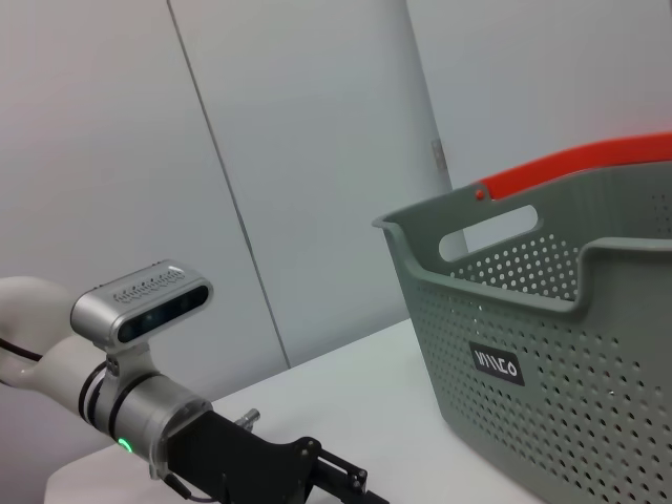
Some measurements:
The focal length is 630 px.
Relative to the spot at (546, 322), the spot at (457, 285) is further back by 7cm.
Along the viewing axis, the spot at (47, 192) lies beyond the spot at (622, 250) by 50cm.
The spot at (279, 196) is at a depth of 87cm.
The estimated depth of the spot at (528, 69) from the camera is 71cm.
